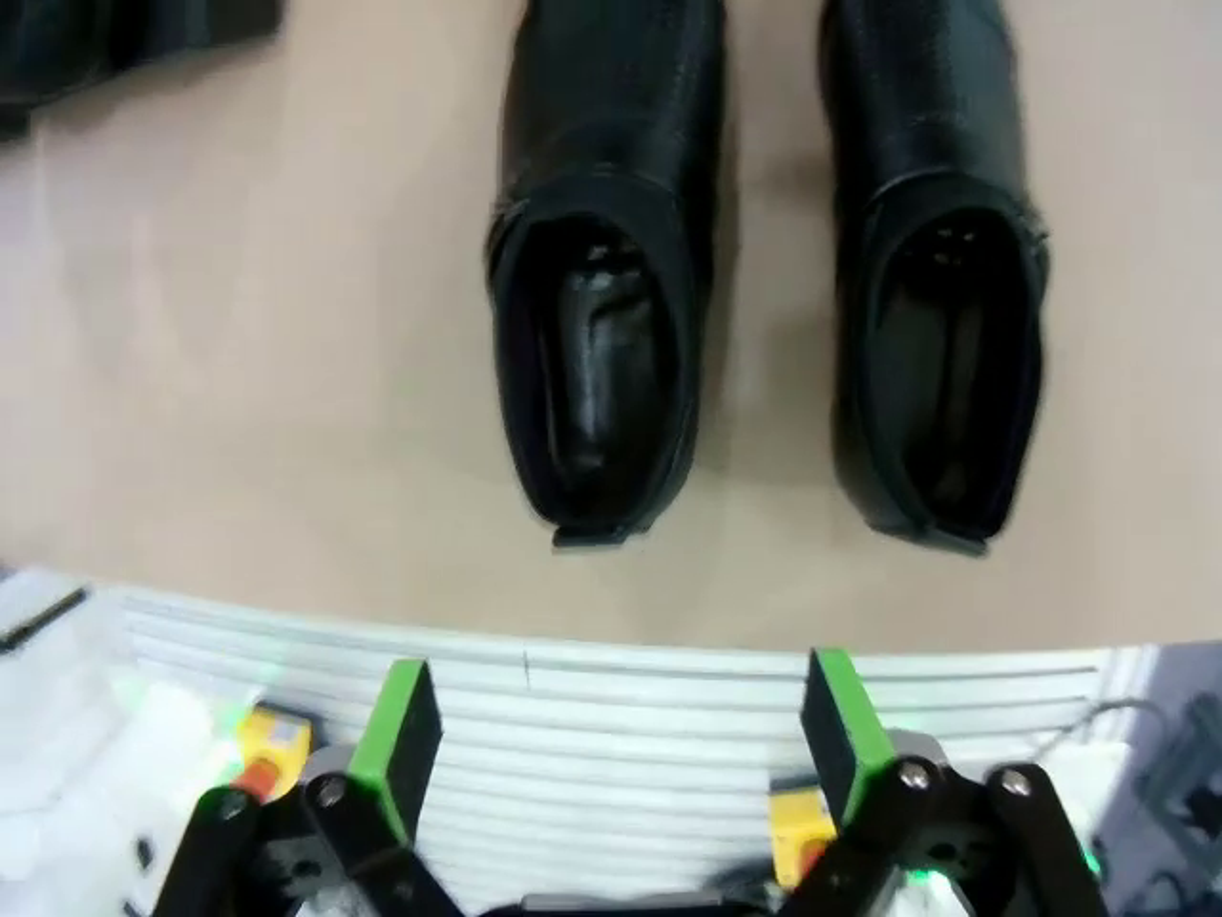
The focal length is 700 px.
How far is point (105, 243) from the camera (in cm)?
33.1
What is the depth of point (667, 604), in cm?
34.3
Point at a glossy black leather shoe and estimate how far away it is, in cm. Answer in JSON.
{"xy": [566, 205], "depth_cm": 19.7}
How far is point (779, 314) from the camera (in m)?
0.288
